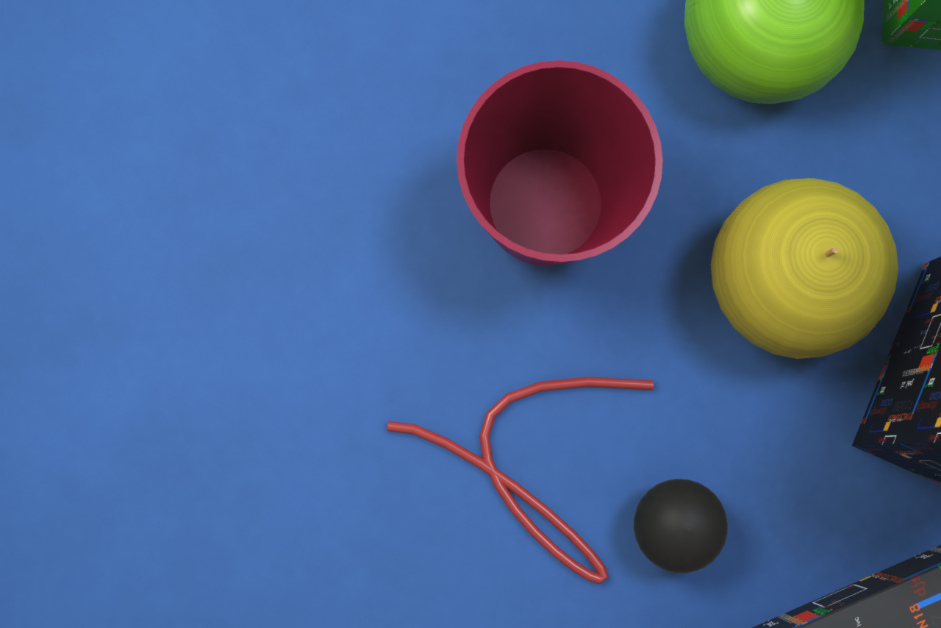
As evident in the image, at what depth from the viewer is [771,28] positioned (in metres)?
0.527

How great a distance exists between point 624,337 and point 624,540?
0.321 feet

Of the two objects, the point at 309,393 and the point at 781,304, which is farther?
the point at 309,393

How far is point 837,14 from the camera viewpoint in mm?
529

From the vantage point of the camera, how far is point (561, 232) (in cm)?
58.3

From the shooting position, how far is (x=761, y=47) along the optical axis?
0.531 metres

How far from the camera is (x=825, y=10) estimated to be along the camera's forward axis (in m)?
0.526

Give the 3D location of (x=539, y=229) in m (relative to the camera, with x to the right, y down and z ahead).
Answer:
(0.034, -0.041, 0.583)

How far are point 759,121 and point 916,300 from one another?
116 mm

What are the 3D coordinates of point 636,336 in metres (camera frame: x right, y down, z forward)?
(0.081, 0.011, 0.581)

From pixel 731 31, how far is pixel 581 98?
0.074 metres

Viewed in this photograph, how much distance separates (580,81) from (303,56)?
157 millimetres

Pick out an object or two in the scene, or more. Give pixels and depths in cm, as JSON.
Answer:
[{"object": "ball", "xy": [680, 526], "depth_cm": 52.8}]

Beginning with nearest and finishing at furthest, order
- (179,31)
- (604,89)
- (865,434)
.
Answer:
(604,89), (865,434), (179,31)

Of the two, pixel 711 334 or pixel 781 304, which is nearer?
pixel 781 304

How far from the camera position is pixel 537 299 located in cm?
58.3

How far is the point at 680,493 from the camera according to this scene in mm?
536

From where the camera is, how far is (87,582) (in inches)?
22.23
